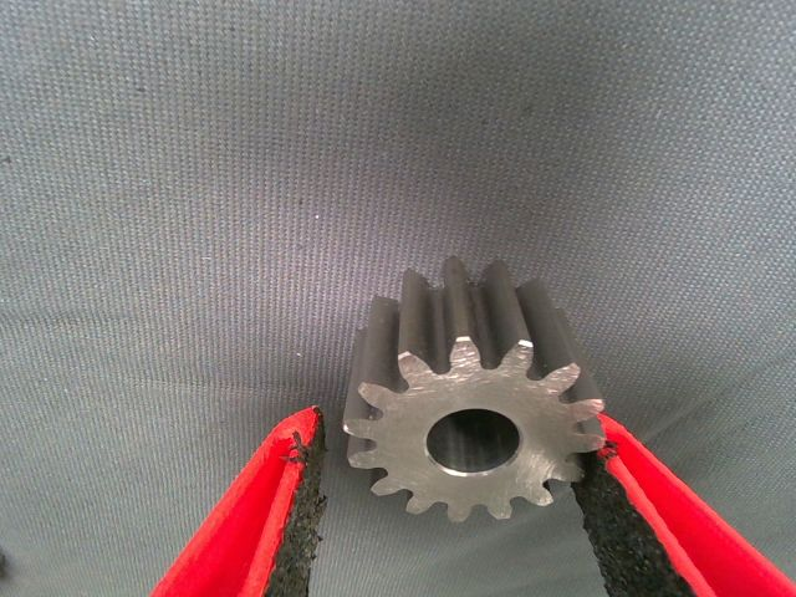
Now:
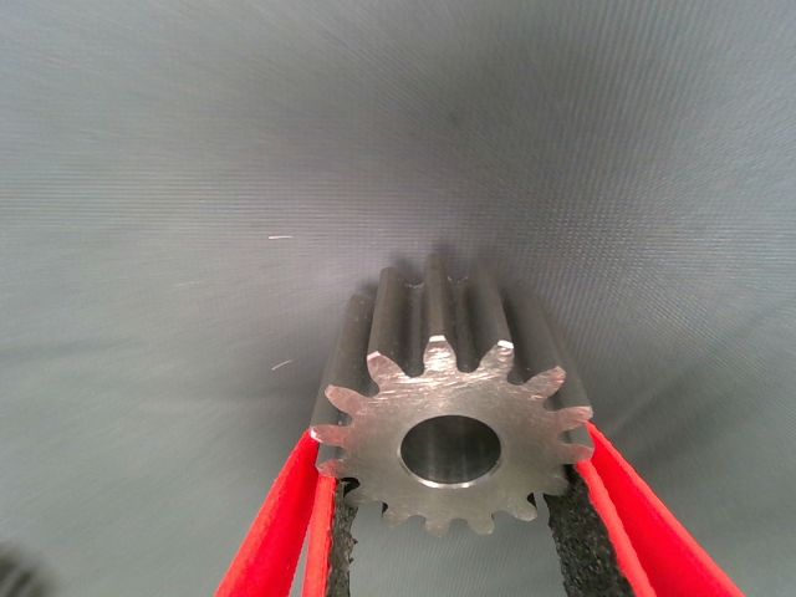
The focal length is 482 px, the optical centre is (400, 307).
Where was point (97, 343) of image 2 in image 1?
[102, 314]
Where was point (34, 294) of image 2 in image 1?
[36, 253]
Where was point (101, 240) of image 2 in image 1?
[121, 201]
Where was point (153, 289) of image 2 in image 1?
[173, 260]
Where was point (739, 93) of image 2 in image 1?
out of view
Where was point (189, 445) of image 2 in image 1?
[189, 430]
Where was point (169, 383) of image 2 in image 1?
[177, 363]
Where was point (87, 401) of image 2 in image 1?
[82, 375]
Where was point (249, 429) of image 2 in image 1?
[257, 418]
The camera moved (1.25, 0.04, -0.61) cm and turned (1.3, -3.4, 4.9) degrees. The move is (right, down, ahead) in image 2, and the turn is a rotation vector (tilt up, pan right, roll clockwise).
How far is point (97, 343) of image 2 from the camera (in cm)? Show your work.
Same point in image 1: (102, 314)
Lens distortion: small
With the camera's turn undone = (102, 314) rotated by (-1.3, 3.4, -4.9) degrees = (142, 348)
Shift in x = 142 - 97 = 45 px
Pixels from centre = 142 - 400 = -258 px
Depth = (focal length × move right - pixels from centre × move ahead) / shift = (482 × 1.25 - (-258) × (-0.61)) / 45 = (602.5 - 157.38) / 45 = 445.12 / 45 = 9.9 cm
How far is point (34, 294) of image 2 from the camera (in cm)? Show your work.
Same point in image 1: (36, 253)
Lens distortion: small
With the camera's turn undone = (36, 253) rotated by (-1.3, 3.4, -4.9) degrees = (77, 295)
Shift in x = 77 - 34 = 43 px
Pixels from centre = 77 - 400 = -323 px
Depth = (focal length × move right - pixels from centre × move ahead) / shift = (482 × 1.25 - (-323) × (-0.61)) / 43 = (602.5 - 197.03) / 43 = 405.47 / 43 = 9.4 cm
